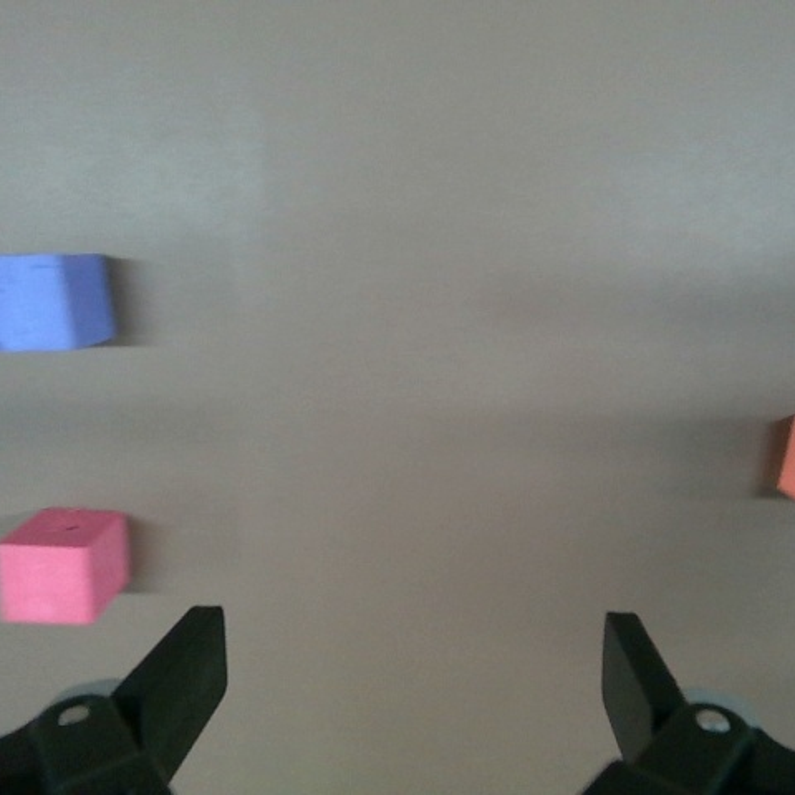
Suppose the blue-purple cube at (25, 302) gets bumped leftward in the photo. Does that move it toward the centre? no
With y measured upward from the image's bottom edge, is the y of the red-pink cube at (62, 563) greater than the y of the blue-purple cube at (25, 302)? no
As the camera sees it, are both 'the gripper isn't right of the blue-purple cube at (25, 302)' and 'the blue-purple cube at (25, 302) isn't left of the gripper' true? no
